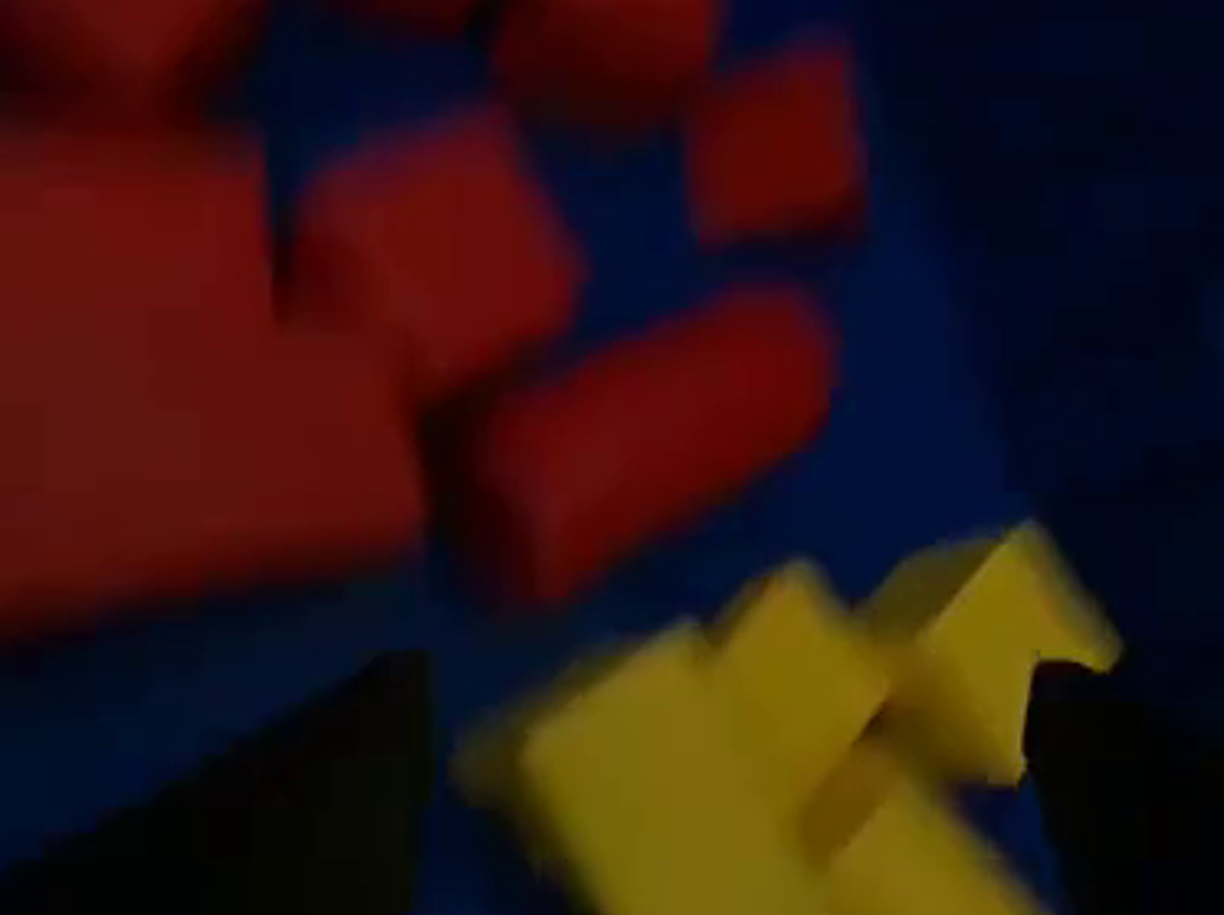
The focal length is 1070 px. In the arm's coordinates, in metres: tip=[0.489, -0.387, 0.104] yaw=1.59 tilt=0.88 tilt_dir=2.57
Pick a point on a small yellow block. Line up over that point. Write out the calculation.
Small yellow block: at (667, 837)
Where the gripper would land: (555, 728)
Offset right in the picture ≈ 0.017 m
Offset up in the picture ≈ -0.013 m
Picture right, in the arm's axes = (cos(yaw), sin(yaw)) = (cos(1.59), sin(1.59)) = (-0.019, 1.000)
Picture up, in the arm's axes = (-sin(yaw), cos(yaw)) = (-1.000, -0.019)
Move = offset right × picture right + offset up × picture up = 0.017 × (-0.019, 1.000) + (-0.013) × (-1.000, -0.019) = (0.013, 0.017) m
New position = tip + move = (0.489, -0.387) + (0.013, 0.017) = (0.502, -0.370) m
Length of the move = √(0.013² + 0.017²) = 0.021 m
Lined up to begin with (within 0.02 m)? 0.021 ≥ 0.02, so no
